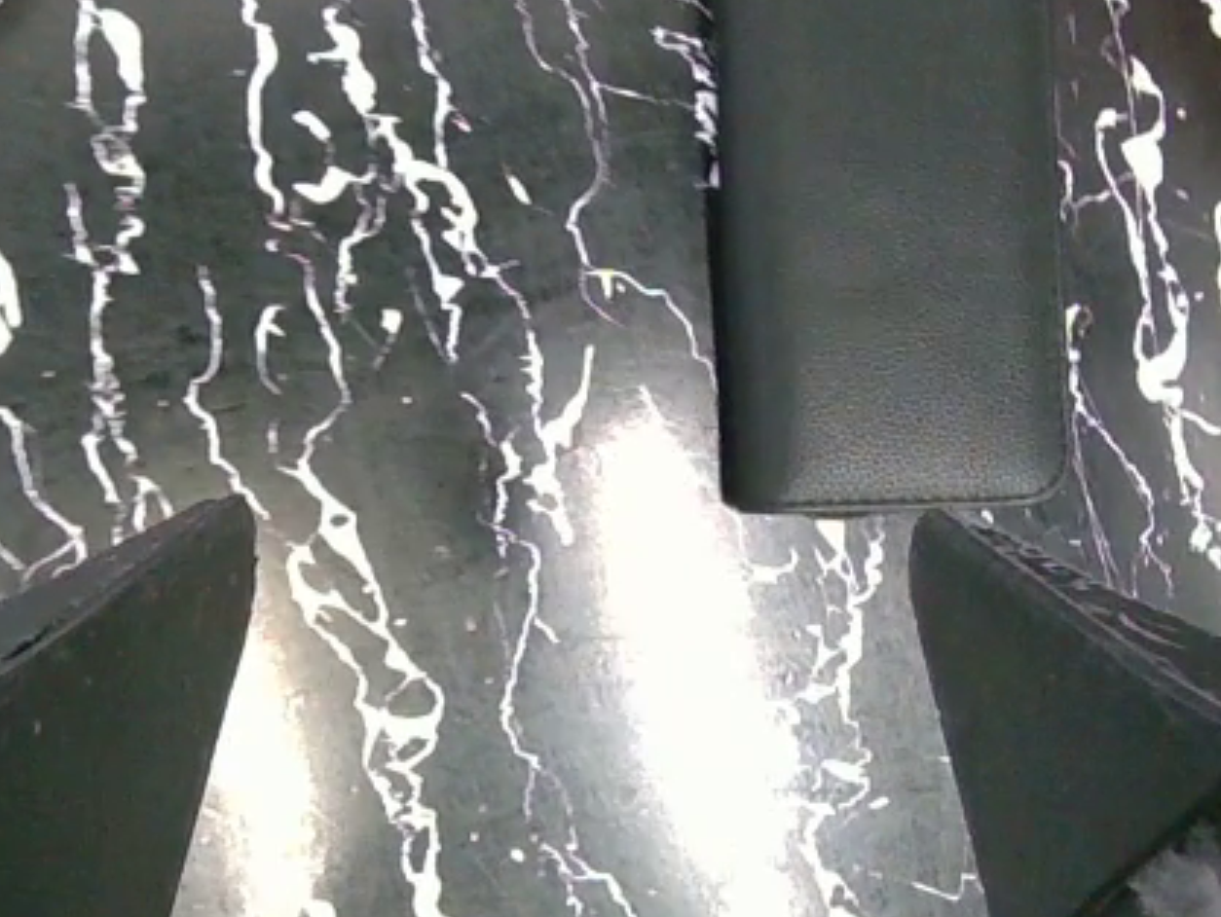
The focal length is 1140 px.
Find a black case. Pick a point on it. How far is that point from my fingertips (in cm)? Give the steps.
Where the fingertips would meet: pixel (579, 529), depth ≈ 14.9 cm
Black case: pixel (886, 208), depth ≈ 36.8 cm
Ahead = object depth - fingertip depth = 36.8 - 14.9 = 21.9 cm
Right of the fingertips ≈ 9.6 cm
Down from the fingertips ≈ -7.5 cm
Distance = √(ahead² + right² + down²) = √(21.9² + 9.6² + (-7.5)²) = 25.1 cm
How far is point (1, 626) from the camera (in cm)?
9.8
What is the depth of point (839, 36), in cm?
37.2
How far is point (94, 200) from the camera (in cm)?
35.7
